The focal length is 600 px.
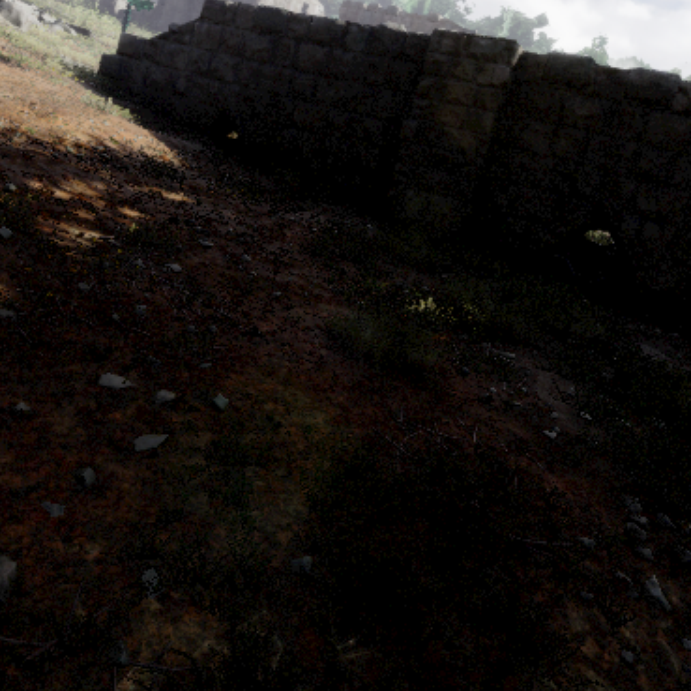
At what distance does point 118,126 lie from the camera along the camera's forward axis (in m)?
7.93

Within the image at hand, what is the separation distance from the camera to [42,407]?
2.61m

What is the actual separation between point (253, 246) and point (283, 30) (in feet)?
19.7

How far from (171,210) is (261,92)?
5.32 metres

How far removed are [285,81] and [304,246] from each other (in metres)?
5.42

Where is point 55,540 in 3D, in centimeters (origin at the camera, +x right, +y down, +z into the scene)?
(-92, 60, 209)

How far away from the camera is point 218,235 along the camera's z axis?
5659 millimetres

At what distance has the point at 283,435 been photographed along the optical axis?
3.02 meters

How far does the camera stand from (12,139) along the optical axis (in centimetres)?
545

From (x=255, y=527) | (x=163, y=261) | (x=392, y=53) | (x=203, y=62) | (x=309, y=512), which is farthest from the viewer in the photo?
(x=203, y=62)

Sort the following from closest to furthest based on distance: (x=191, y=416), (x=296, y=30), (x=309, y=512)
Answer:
(x=309, y=512)
(x=191, y=416)
(x=296, y=30)

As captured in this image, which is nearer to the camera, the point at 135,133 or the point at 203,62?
the point at 135,133

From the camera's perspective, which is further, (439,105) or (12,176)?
(439,105)

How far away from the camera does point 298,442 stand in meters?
3.00

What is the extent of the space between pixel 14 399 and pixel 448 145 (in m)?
7.22

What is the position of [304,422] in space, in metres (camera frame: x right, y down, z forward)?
(-0.20, 0.37, 3.18)

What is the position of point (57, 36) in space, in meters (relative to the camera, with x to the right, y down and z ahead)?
(-7.15, -7.74, 14.61)

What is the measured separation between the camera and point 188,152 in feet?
28.8

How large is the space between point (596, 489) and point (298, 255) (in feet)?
11.6

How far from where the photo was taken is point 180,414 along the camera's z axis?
2903 mm

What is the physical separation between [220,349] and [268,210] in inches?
152

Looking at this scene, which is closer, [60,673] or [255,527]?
[60,673]

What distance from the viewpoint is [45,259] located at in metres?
3.82
